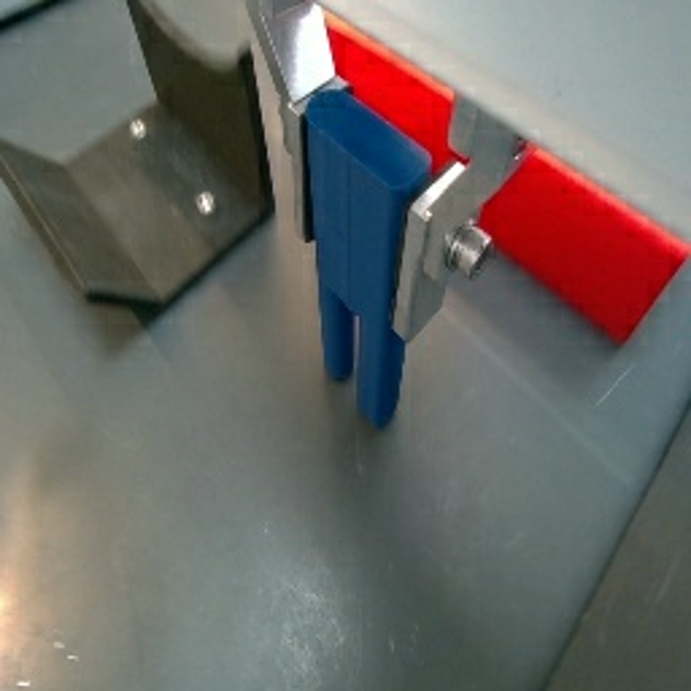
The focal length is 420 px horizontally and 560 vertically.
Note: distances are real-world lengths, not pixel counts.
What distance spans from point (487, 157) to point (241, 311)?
0.494 ft

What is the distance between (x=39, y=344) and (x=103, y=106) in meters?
0.15

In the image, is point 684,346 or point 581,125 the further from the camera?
point 684,346

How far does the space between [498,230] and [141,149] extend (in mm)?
220

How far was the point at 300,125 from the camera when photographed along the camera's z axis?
12.5cm

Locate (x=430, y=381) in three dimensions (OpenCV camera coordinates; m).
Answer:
(0.044, 0.012, 0.200)

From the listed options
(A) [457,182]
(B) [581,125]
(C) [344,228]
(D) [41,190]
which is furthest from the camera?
(D) [41,190]

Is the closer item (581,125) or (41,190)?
(581,125)

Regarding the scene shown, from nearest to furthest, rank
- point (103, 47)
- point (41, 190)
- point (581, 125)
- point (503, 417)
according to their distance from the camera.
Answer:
point (581, 125), point (503, 417), point (41, 190), point (103, 47)

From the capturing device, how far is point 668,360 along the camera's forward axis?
20.0 cm

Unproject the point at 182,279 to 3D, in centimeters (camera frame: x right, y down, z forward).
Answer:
(-8.2, -2.7, 22.2)

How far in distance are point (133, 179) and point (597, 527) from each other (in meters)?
0.28

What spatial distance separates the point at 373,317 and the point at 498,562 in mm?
91

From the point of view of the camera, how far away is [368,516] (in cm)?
17.5

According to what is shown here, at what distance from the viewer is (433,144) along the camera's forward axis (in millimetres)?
230

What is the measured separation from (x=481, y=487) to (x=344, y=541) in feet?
0.20

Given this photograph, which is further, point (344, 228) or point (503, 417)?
point (503, 417)

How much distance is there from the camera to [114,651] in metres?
0.16

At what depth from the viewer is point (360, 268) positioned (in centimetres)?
13.4

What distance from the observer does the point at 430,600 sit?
0.16m

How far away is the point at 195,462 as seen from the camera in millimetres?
187

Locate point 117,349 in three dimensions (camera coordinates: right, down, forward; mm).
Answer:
(-111, 1, 213)

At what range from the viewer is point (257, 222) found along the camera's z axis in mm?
243
